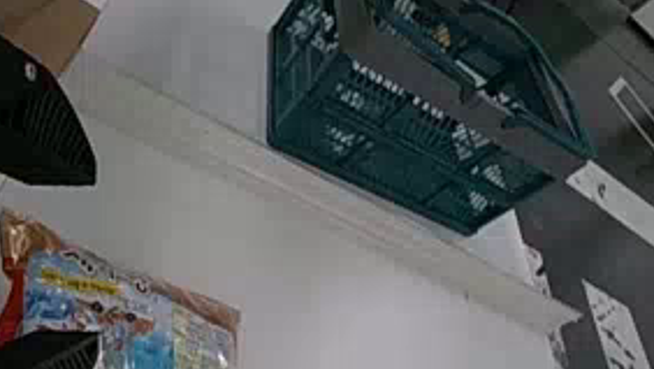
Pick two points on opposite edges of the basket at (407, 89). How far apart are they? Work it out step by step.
Actual size ≈ 35.8 cm
Opposite edges: (275, 28), (576, 166)
Size in pixels = √((576 − 275)² + (166 − 28)²) = 331 px
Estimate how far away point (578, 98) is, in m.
4.316
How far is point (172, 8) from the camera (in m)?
0.532
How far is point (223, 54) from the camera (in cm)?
54.1
